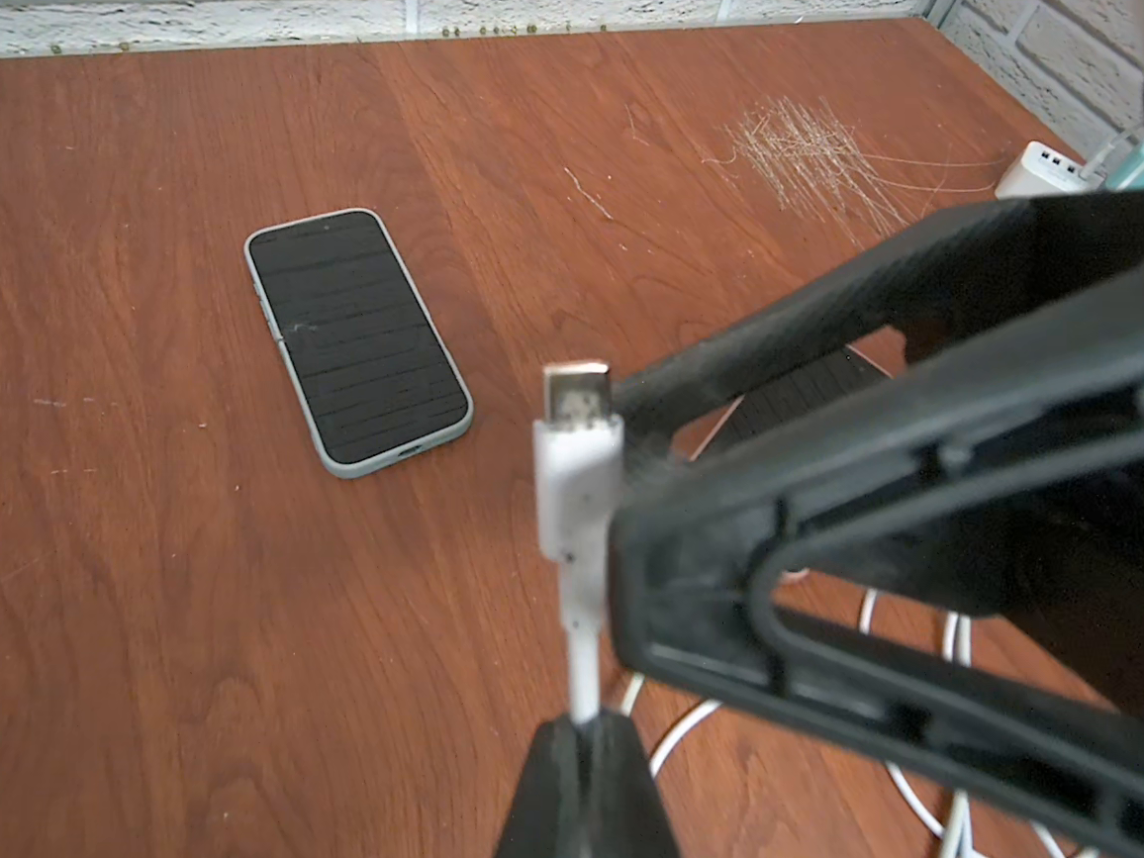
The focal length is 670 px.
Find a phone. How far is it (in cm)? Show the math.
Pixel: (382, 390)
Edge pixels: (286, 362), (426, 309)
Span in pixels = √((426 - 286)² + (362 - 309)²) = 150 px
True span ≈ 7.2 cm
Distance from the camera = focal length · true span / span in pixels = 670 · 7.2 / 150 = 32.2 cm
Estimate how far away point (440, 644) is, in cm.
26.9
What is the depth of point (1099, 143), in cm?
65.7
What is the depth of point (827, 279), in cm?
10.1
